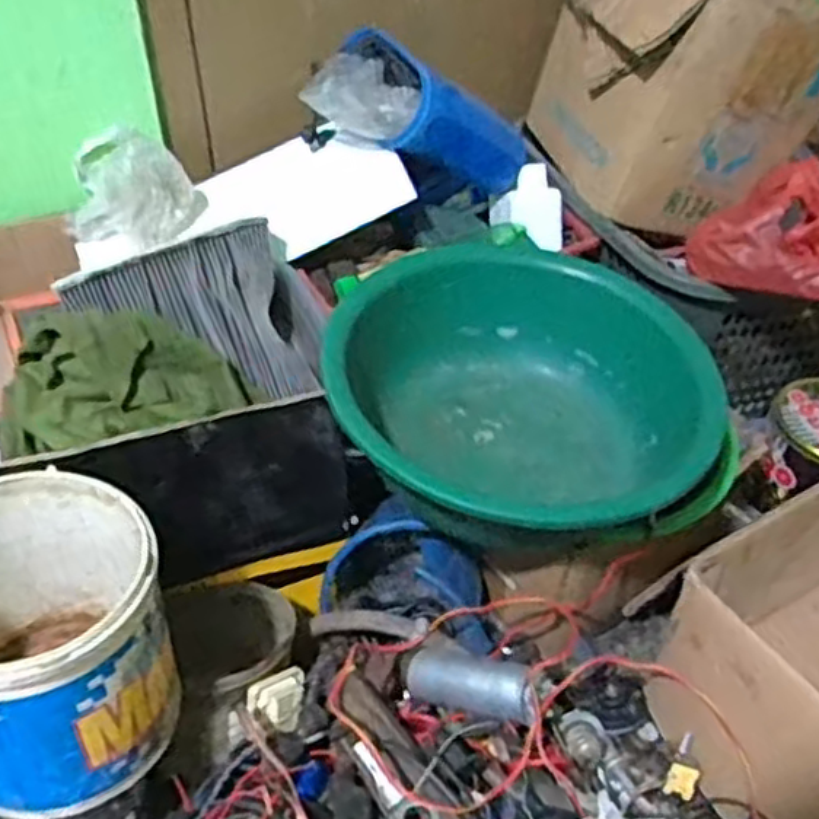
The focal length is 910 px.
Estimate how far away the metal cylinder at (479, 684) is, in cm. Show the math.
Edge pixels: (405, 664), (537, 704)
Actual span ≈ 12.6 cm
Span in pixels = √((537 - 405)² + (704 - 664)²) = 138 px
Depth = focal length × actual span / span in pixels = 910 × 12.6 / 138 = 83.1 cm
